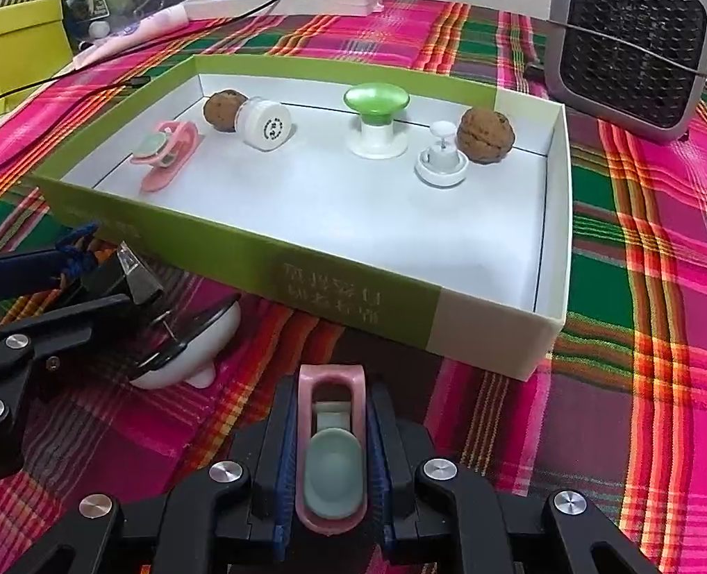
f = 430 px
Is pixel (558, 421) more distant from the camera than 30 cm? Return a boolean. false
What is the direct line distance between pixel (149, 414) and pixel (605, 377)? I get 16.5 cm.
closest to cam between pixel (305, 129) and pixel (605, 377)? Pixel (605, 377) is nearer the lens.
